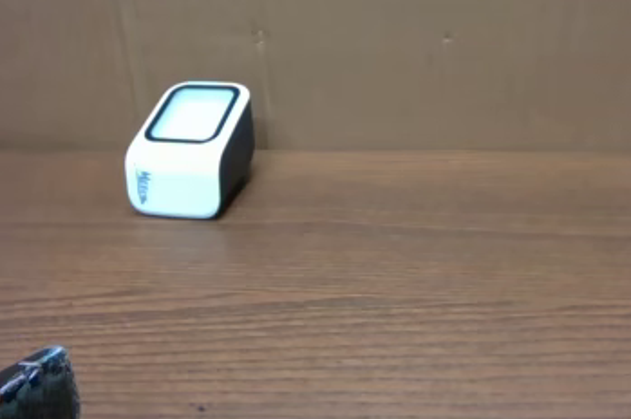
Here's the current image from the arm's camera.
[INFO] the scanner seen at <190, 150> left-right offset: Left by 5.7 inches.
